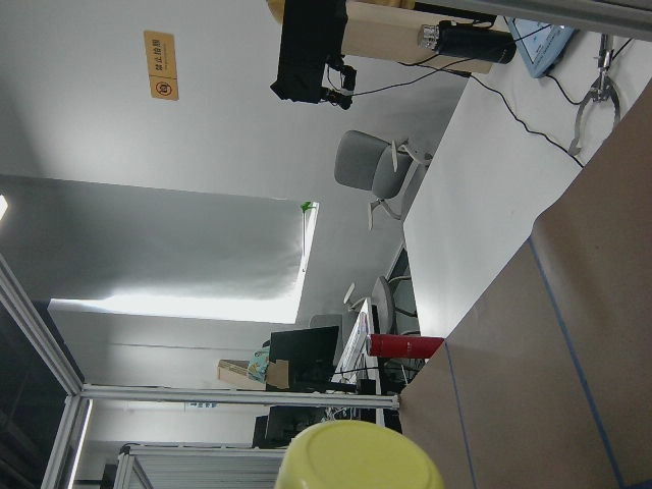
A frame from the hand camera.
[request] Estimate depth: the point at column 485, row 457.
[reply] 90.0 cm
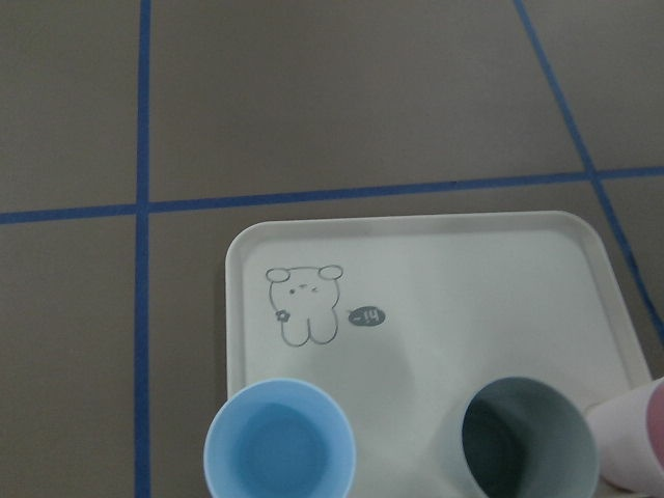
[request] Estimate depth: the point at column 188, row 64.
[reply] 45.4 cm
